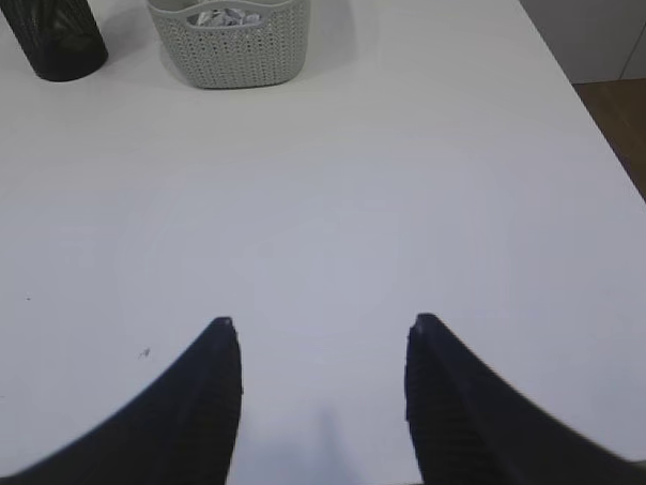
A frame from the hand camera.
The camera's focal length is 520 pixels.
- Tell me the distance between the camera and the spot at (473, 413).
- Approx. 7.9 cm
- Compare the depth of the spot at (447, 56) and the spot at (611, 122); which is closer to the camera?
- The spot at (447, 56)
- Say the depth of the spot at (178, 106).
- Approx. 52.3 cm
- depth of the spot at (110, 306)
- Approx. 38.8 cm
